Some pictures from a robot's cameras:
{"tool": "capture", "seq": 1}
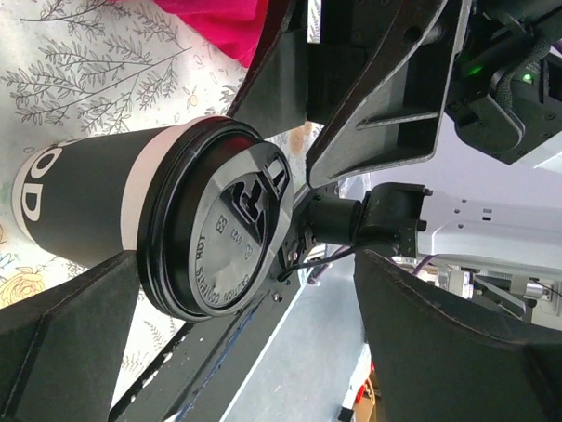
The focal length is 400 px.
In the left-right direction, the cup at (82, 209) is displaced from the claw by 7.0cm left.
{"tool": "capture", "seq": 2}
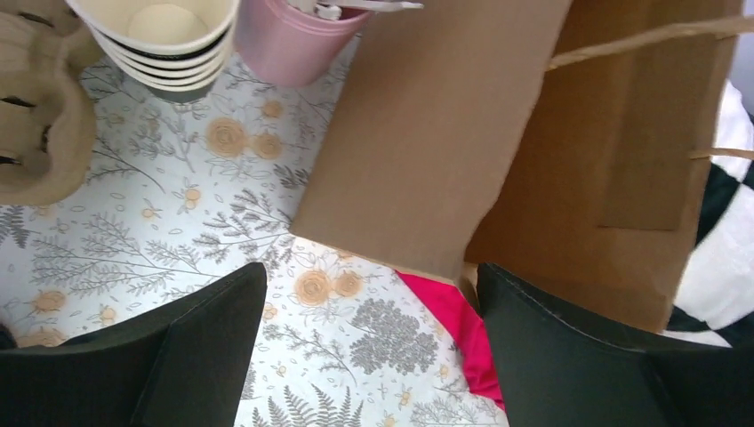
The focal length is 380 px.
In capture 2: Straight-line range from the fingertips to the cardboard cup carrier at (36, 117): 31.4cm.
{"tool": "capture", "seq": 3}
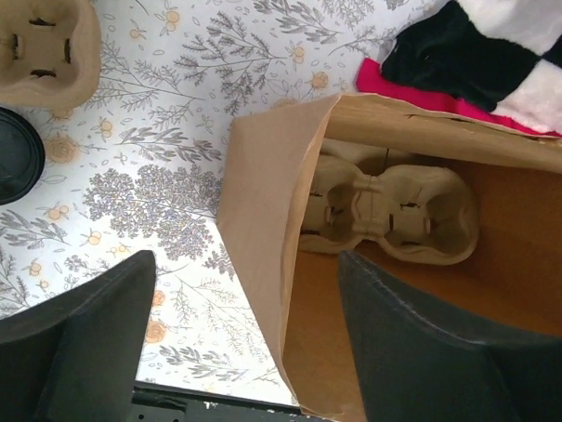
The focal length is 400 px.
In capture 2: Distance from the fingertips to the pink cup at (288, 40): 22.4cm.
